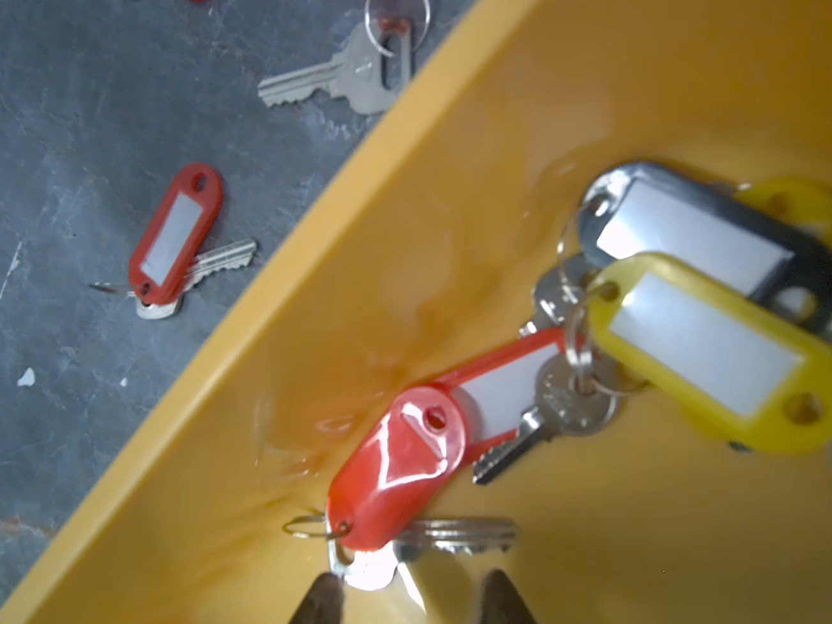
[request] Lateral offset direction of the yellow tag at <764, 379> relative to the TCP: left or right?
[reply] Right.
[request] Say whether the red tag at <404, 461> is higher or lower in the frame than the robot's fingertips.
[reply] Higher.
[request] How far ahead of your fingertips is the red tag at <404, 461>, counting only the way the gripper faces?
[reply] 17 mm.
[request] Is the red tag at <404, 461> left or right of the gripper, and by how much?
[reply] Left 2 mm.
